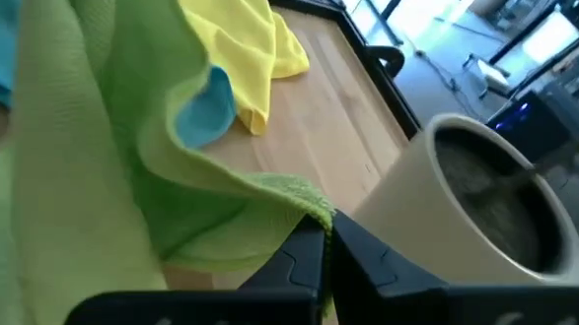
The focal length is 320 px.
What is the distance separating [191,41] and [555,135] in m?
2.91

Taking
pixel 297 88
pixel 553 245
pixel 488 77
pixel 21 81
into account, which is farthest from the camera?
pixel 488 77

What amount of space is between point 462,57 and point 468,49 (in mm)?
359

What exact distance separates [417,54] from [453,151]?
10.224ft

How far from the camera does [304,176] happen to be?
34.3cm

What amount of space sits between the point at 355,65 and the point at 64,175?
48.7 cm

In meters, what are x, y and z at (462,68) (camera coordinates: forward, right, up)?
(3.293, 1.793, 0.979)

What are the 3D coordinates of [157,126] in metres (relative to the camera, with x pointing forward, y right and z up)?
(0.132, -0.054, 0.015)

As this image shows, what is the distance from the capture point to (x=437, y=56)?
318.7cm

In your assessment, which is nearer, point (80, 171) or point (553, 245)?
point (80, 171)

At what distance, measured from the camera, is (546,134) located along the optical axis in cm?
230.7

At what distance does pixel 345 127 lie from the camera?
42.5cm

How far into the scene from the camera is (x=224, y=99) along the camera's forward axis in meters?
0.31

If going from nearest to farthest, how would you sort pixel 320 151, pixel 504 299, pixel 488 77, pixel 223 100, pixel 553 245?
1. pixel 504 299
2. pixel 553 245
3. pixel 223 100
4. pixel 320 151
5. pixel 488 77

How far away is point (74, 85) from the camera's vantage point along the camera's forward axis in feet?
0.40

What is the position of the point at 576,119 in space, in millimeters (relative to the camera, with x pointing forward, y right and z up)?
(2266, 2079, 311)

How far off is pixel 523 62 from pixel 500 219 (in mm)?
4093

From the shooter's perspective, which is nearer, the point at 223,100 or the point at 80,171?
the point at 80,171

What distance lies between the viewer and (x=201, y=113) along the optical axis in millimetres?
303

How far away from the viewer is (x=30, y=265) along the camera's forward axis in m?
0.12

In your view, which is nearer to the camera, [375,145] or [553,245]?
[553,245]

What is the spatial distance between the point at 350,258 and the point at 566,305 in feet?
0.14

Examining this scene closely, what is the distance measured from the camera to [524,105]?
7.813 ft
